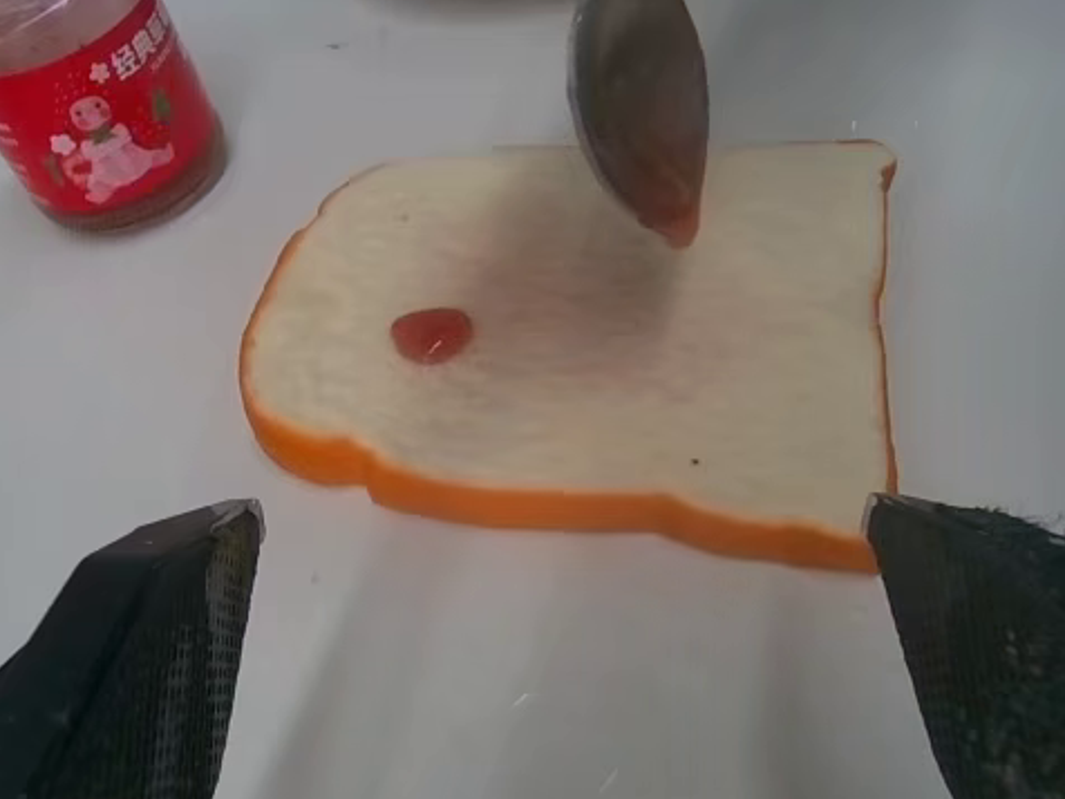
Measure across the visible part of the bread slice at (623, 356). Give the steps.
Real size ≈ 13.5 cm
Edges: (242, 356), (882, 356)
Size in the image = 882 - 242 = 640 px
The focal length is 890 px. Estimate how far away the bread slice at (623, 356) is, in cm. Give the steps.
Distance from the camera = focal length * real size / size in the image = 890 * 13.5 / 640 = 18.8 cm
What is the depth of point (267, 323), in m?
0.203
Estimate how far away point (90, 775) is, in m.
0.061
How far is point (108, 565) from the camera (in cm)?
7.5
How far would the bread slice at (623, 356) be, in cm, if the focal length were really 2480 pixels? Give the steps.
Distance from the camera = focal length * real size / size in the image = 2480 * 13.5 / 640 = 52.3 cm
